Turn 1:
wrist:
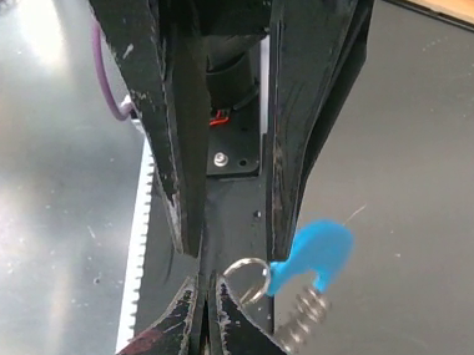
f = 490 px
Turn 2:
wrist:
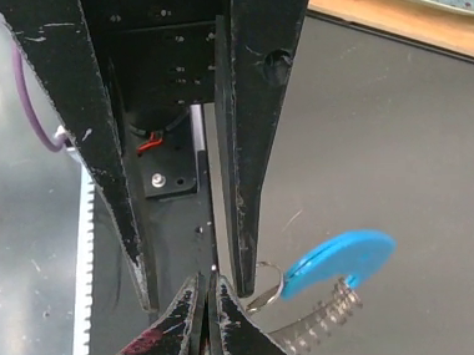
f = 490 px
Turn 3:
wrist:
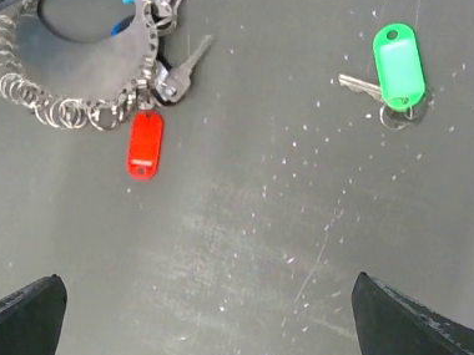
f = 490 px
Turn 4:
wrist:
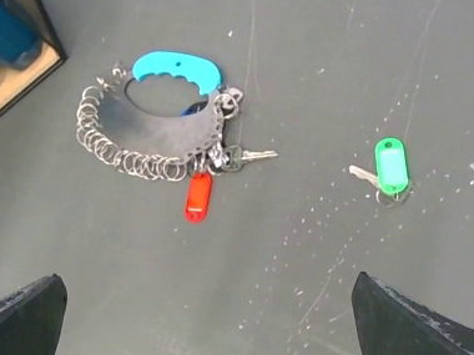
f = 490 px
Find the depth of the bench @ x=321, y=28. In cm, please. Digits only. 47.5
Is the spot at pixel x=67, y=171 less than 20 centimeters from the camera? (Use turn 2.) Nope
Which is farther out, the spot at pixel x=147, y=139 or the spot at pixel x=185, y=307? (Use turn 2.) spot at pixel x=147, y=139
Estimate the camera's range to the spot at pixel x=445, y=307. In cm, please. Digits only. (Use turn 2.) 38.4
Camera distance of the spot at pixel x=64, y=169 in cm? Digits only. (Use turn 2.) 50.4
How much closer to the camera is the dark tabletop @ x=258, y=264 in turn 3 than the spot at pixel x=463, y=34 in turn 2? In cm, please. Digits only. 20.6
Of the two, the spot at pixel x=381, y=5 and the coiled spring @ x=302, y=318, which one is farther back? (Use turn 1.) spot at pixel x=381, y=5
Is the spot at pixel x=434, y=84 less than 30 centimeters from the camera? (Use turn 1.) Nope
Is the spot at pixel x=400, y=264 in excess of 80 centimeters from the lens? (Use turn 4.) Nope
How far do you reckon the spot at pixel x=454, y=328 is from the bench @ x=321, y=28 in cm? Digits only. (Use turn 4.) 41.2
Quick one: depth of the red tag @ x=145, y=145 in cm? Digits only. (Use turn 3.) 34.7
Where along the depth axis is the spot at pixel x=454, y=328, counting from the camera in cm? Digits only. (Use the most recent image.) 10.3
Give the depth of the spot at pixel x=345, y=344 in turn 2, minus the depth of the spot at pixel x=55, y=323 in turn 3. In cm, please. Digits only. 24.2
